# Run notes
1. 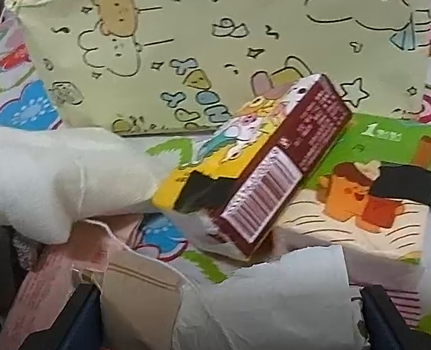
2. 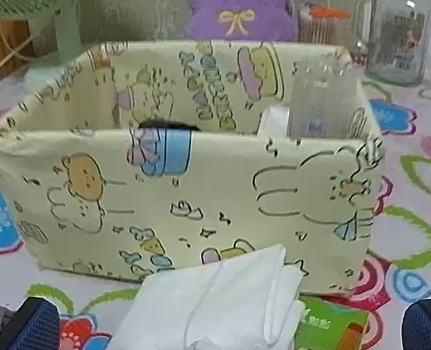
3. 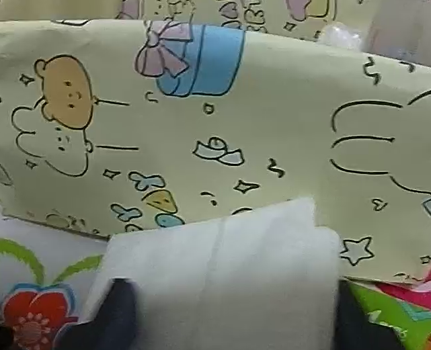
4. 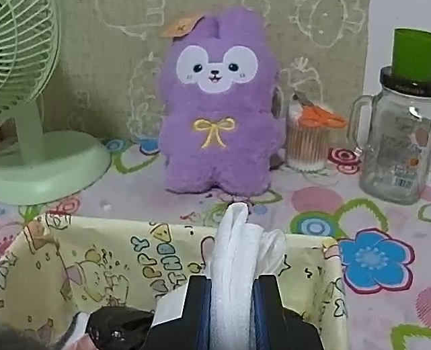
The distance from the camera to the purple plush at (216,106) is 0.43 m.
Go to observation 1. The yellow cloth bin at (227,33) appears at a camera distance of 0.17 m.
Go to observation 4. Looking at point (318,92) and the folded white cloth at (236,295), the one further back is point (318,92).
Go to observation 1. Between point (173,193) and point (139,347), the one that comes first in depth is point (139,347).
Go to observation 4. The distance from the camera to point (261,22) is 0.49 m.
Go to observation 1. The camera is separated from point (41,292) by 0.15 m.
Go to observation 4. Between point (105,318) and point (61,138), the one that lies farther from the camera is point (61,138).
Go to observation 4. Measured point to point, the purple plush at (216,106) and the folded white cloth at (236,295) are 0.34 m apart.
